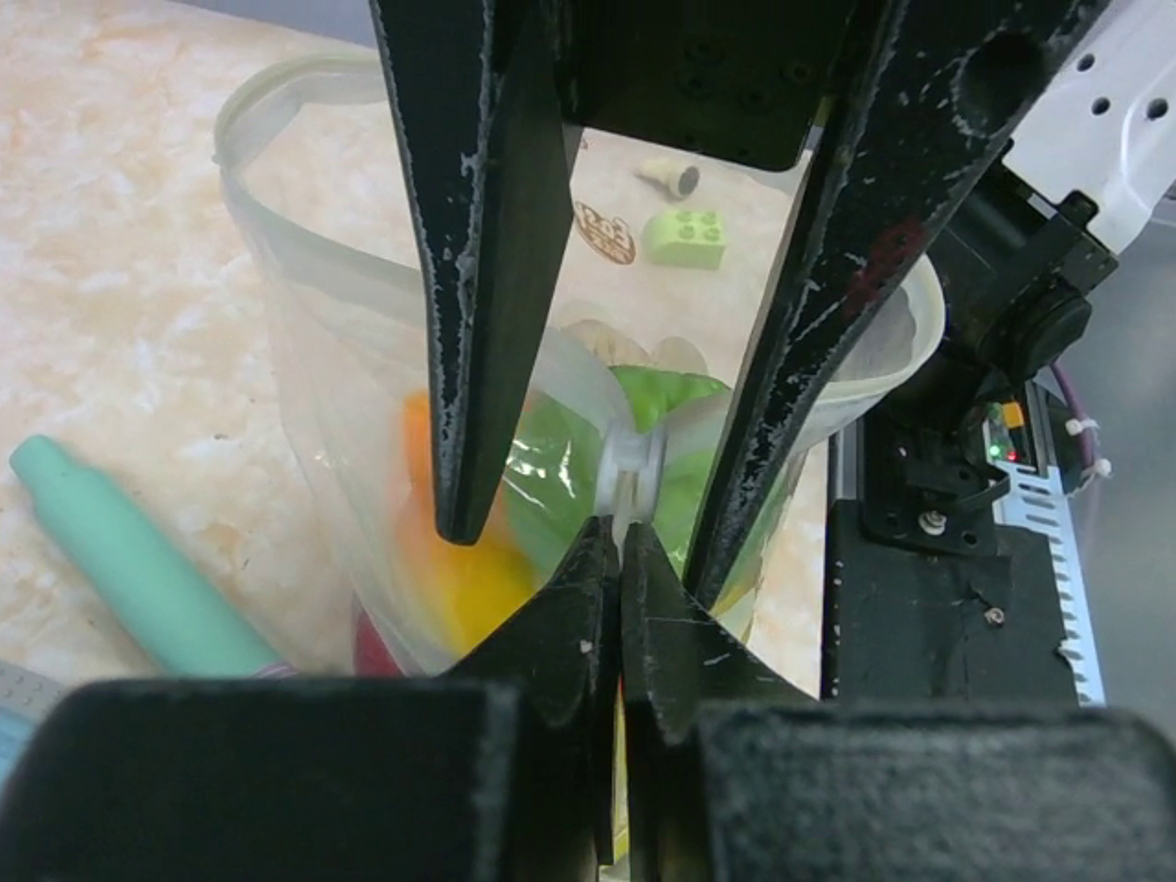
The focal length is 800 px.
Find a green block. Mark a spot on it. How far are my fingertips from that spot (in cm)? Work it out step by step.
Where the fingertips would meet: at (617, 544), depth ≈ 14.9 cm
Green block: at (682, 234), depth ≈ 49.9 cm
Ahead = object depth − fingertip depth = 49.9 − 14.9 = 35.0 cm
Right of the fingertips ≈ 4.1 cm
Down from the fingertips ≈ -14.9 cm
Total distance = √(ahead² + right² + down²) = √(35.0² + 4.1² + (-14.9)²) = 38.3 cm
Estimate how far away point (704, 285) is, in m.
0.502
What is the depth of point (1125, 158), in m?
0.314
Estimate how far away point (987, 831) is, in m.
0.030
